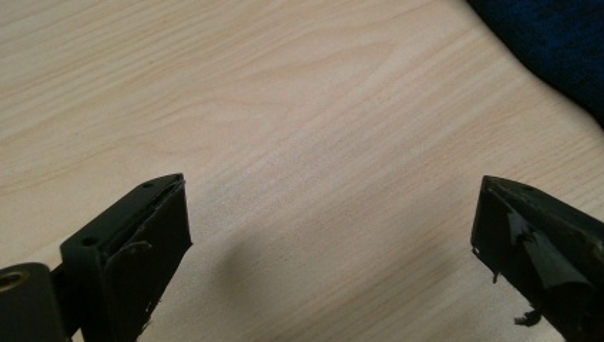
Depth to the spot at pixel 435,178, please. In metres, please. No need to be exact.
0.12 meters
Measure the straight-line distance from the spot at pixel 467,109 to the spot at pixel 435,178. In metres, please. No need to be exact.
0.04 meters
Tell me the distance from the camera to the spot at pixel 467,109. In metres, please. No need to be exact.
0.13 meters
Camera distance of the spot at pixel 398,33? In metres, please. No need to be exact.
0.15 meters
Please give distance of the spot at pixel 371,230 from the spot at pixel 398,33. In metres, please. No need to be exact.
0.10 meters
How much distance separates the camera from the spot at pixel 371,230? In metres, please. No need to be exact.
0.11 meters
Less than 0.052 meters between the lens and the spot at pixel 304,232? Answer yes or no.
No
